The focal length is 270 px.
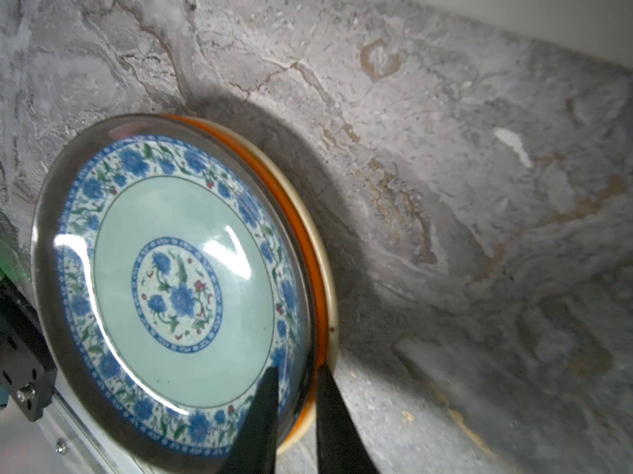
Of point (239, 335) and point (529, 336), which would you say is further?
point (239, 335)

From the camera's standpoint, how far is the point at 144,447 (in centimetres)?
13.1

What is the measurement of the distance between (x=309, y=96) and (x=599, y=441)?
0.144 meters

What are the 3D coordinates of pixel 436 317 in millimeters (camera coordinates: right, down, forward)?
(43, 27, 102)

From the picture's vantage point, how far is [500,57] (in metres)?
0.084

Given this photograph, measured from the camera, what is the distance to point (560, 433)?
0.312 feet

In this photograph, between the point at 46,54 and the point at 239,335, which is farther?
the point at 46,54

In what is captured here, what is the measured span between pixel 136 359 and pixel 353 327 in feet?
0.402

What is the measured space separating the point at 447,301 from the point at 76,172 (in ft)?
0.563

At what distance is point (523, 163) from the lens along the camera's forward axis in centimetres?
8.6

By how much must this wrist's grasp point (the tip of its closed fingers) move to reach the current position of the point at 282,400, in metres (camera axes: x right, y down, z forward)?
(-0.005, 0.012, 0.010)

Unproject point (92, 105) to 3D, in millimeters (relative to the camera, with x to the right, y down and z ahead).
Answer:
(-133, -73, 145)

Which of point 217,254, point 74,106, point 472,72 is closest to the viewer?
point 472,72

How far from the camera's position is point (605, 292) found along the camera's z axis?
0.281ft

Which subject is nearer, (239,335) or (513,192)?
(513,192)

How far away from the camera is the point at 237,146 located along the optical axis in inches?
3.68

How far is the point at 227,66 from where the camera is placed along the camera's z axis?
113mm

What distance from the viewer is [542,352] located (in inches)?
3.66

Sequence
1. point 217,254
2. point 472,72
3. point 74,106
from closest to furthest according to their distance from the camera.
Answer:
point 472,72
point 217,254
point 74,106

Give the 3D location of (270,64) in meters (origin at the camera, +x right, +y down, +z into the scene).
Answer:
(-0.019, -0.067, 0.107)

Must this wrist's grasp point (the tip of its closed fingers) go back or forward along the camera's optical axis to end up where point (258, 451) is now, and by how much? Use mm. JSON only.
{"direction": "back", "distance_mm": 35}

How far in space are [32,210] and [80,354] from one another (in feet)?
0.401

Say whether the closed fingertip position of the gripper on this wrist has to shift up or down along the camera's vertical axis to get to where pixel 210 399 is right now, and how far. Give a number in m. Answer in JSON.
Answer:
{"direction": "down", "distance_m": 0.027}

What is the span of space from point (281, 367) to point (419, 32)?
126 mm

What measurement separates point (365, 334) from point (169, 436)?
4.36 inches

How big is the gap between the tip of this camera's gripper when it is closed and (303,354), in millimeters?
10

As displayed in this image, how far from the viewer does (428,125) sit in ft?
0.304
